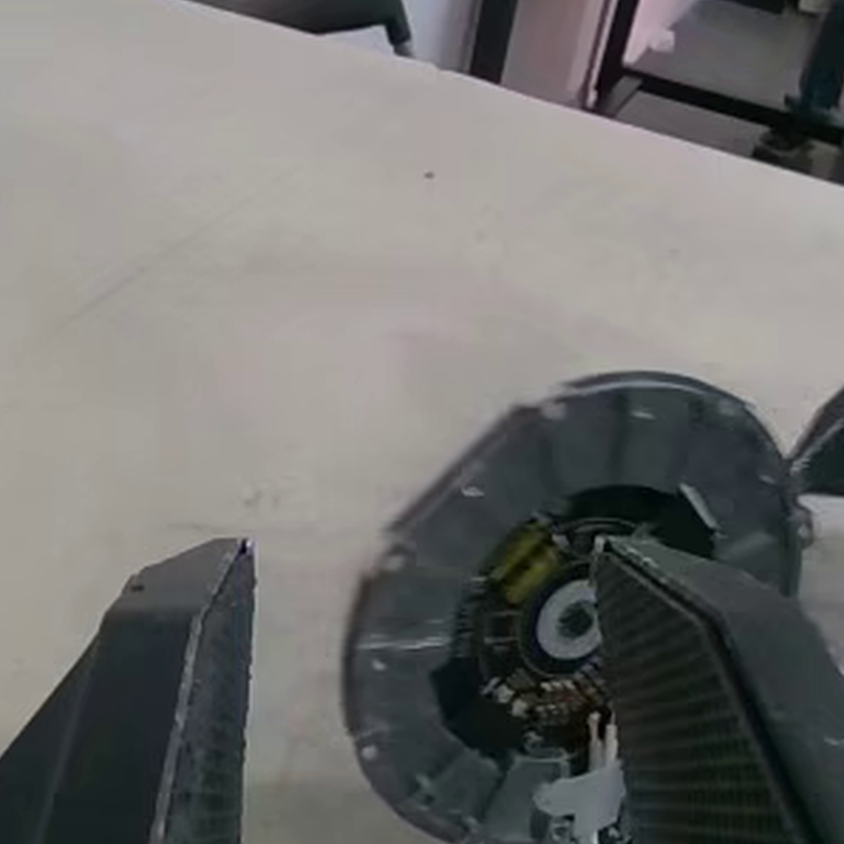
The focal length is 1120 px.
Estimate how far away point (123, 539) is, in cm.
29.2
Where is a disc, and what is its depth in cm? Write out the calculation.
Position in the image: (474, 672)
Endpoints: (370, 780), (745, 405)
Size in the image = √((745 − 370)² + (780 − 405)²) = 530 px
Physical size ≈ 8.8 cm
Depth = focal length × physical size / size in the image = 1120 × 8.8 / 530 = 18.6 cm
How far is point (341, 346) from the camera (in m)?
0.385
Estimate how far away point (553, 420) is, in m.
0.155
